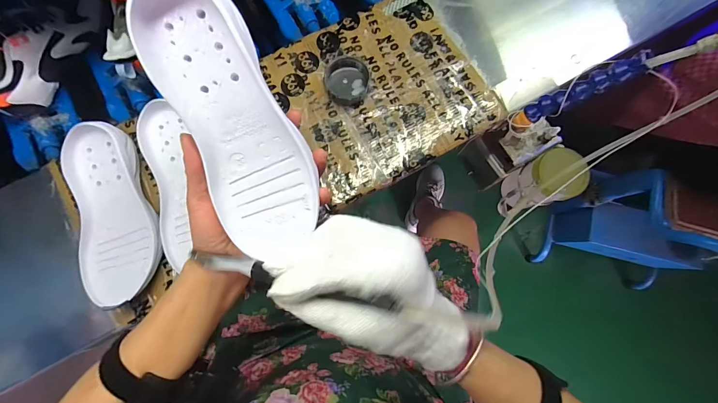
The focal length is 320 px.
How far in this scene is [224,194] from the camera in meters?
0.277

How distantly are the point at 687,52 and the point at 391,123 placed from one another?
0.300 metres

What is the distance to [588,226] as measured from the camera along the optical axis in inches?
37.73

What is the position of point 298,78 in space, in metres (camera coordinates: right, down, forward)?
(-0.084, -0.172, 0.451)

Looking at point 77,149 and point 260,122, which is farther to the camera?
point 77,149

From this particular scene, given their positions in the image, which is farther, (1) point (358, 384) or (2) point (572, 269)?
(2) point (572, 269)

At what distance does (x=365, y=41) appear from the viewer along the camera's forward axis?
0.466 m

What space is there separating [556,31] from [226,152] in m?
1.376

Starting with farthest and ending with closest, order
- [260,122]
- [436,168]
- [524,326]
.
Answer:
1. [436,168]
2. [524,326]
3. [260,122]

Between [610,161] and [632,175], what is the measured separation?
0.083 meters

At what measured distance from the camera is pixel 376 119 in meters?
0.445

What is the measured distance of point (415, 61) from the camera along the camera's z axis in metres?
0.464

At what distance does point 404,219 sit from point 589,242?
556 millimetres

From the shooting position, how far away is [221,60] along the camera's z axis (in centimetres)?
24.3

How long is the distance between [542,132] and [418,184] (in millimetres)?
653

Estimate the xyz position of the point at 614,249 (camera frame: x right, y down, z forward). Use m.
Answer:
(0.725, 0.135, 0.920)

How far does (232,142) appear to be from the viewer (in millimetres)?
267

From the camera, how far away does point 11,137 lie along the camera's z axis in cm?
46.1

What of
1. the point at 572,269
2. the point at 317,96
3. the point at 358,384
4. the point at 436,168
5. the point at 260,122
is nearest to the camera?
the point at 260,122

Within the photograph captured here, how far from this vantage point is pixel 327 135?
440mm

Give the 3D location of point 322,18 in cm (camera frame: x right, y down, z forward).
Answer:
(-5.8, -29.2, 51.5)

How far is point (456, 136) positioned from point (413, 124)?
0.060 m

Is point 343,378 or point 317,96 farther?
point 317,96
